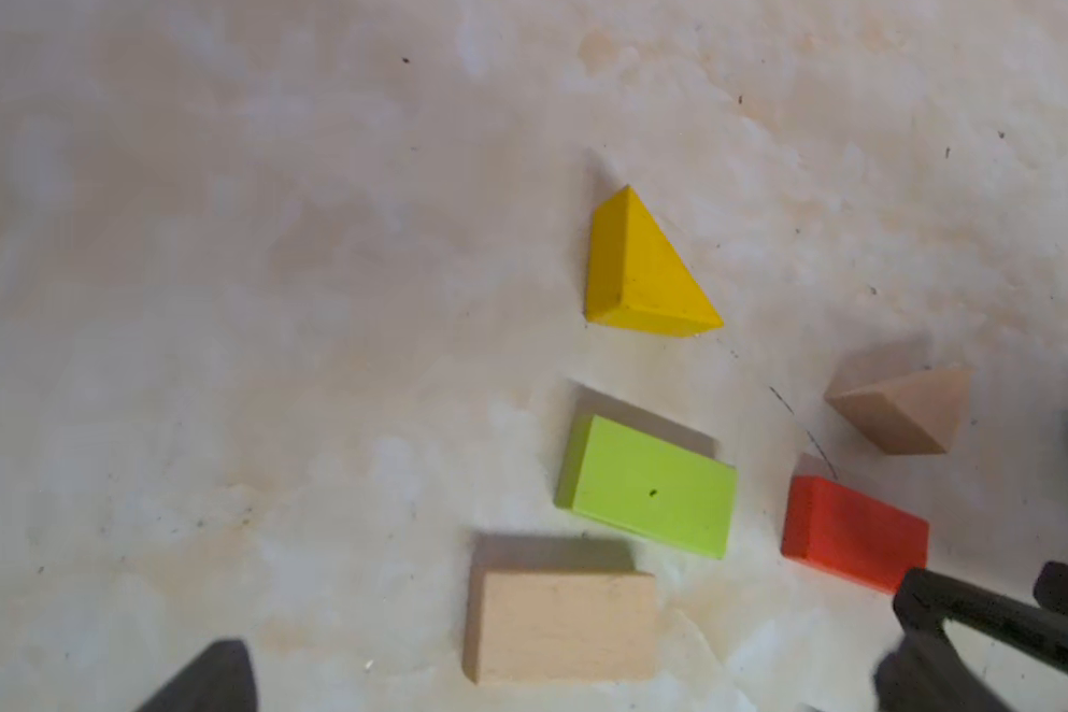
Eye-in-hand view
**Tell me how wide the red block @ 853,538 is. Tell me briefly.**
About 3.0 cm, judging by the image.

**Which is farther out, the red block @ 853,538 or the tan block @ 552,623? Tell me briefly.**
Probably the red block.

